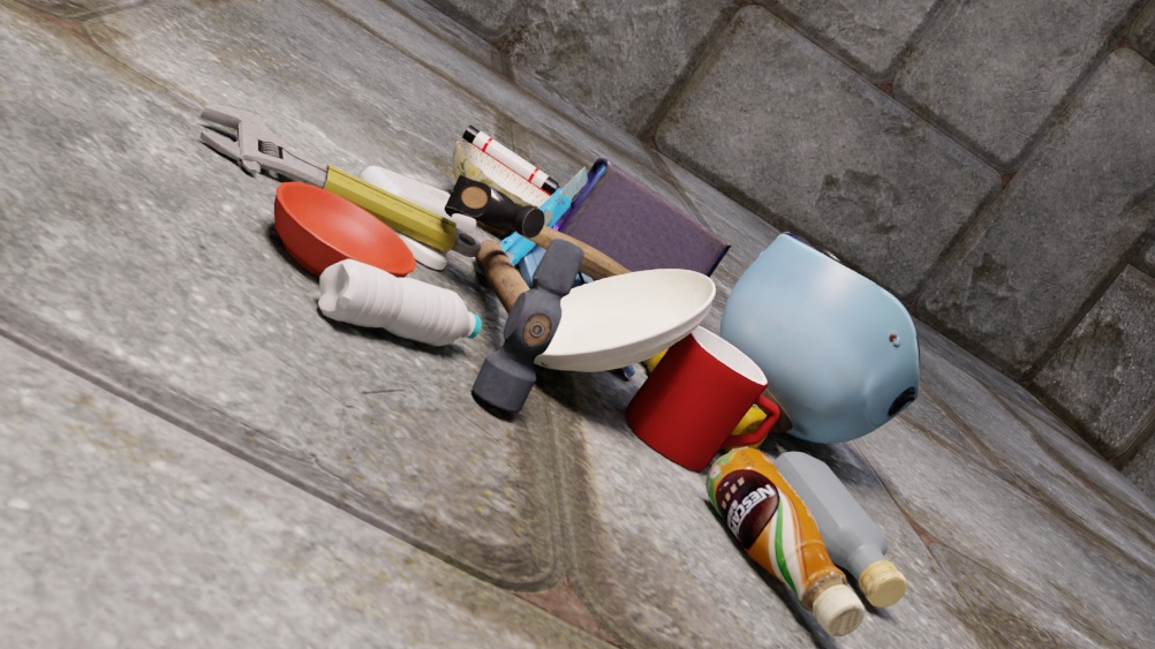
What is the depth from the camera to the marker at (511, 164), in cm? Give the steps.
Opposite edges: (465, 130), (556, 190)
Actual size across the view ≈ 12.5 cm
Size in pixels = sqrt((556 - 465)^2 + (190 - 130)^2) = 109 px
Focal length ≈ 1060 px
Distance = focal length * actual size / size in pixels = 1060 * 12.5 / 109 = 121.6 cm
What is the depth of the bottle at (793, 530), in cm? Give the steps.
Opposite edges: (719, 456), (854, 629)
Actual size across the view ≈ 16.7 cm
Size in pixels = sqrt((854 - 719)^2 + (629 - 456)^2) = 219 px
Distance = focal length * actual size / size in pixels = 1060 * 16.7 / 219 = 80.8 cm
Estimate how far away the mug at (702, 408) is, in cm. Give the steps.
Opposite edges: (746, 354), (667, 459)
Actual size across the view ≈ 11.4 cm
Size in pixels = sqrt((746 - 667)^2 + (459 - 354)^2) = 131 px
Distance = focal length * actual size / size in pixels = 1060 * 11.4 / 131 = 92.2 cm
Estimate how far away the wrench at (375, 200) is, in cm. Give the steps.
Opposite edges: (200, 115), (452, 248)
Actual size across the view ≈ 25.6 cm
Size in pixels = sqrt((452 - 200)^2 + (248 - 115)^2) = 285 px
Distance = focal length * actual size / size in pixels = 1060 * 25.6 / 285 = 95.2 cm
